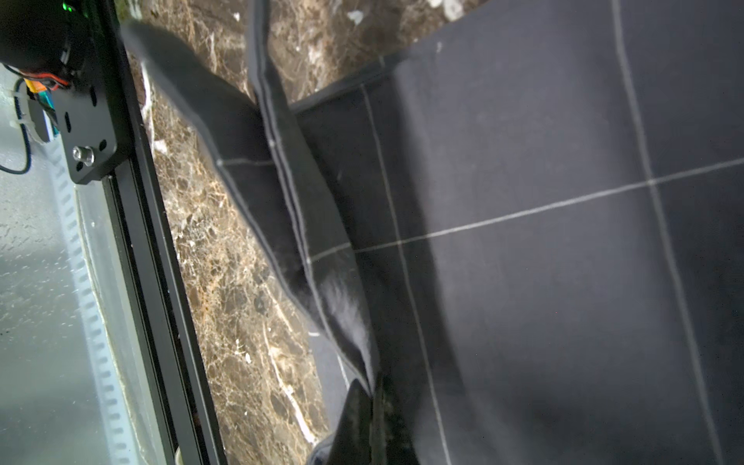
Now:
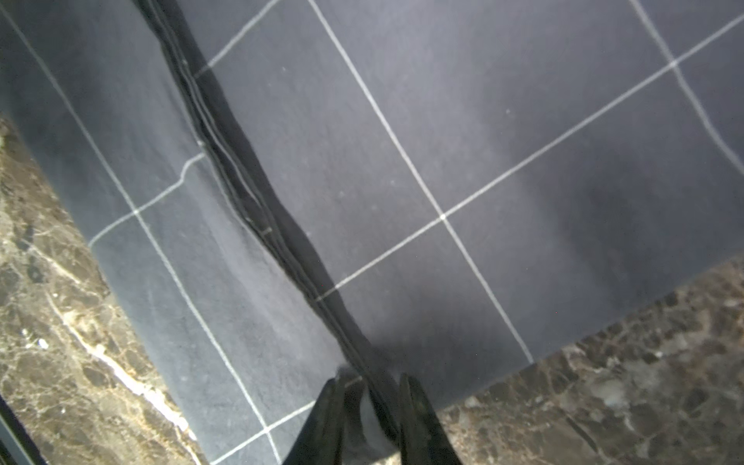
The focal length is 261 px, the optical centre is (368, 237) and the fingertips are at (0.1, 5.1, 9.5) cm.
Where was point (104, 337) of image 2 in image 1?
[296, 383]
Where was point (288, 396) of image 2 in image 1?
out of view
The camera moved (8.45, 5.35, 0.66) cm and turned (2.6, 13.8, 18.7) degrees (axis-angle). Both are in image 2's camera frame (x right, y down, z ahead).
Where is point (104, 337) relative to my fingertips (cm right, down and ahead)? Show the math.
In image 1: (296, 383)
Lens distortion: small
With the camera's turn undone = (296, 383) rotated by (-2.6, -13.8, -18.7) degrees = (281, 439)
Disparity in x = 281 − 104 = 177 px
Pixels from centre = 281 − 368 = -87 px
Depth = (focal length × move right − pixels from centre × move ahead) ÷ disparity = (261 × 8.45 − (-87) × 0.66) ÷ 177 = (2205.45 − (-57.42)) ÷ 177 = 2262.87 ÷ 177 = 12.8 cm
Right of the camera ≈ -13.0 cm
Down from the camera ≈ 4.6 cm
From the fingertips = (right, down, depth) − fingertips = (-13.0, 4.6, 12.8) − (0.1, 5.1, 9.5) = (-13.1, -0.5, 3.3) cm
Would closing now pinch that exact spot? no
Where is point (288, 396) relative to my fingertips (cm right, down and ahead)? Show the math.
In image 1: out of view, so can't triangulate
Depth by eye ≈ 10.6 cm
Right of the camera ≈ -3.3 cm
Down from the camera ≈ 6.1 cm
From the fingertips = (right, down, depth) − fingertips = (-3.3, 6.1, 10.6) − (0.1, 5.1, 9.5) = (-3.4, 1.0, 1.1) cm
Would closing now pinch that exact spot? maybe
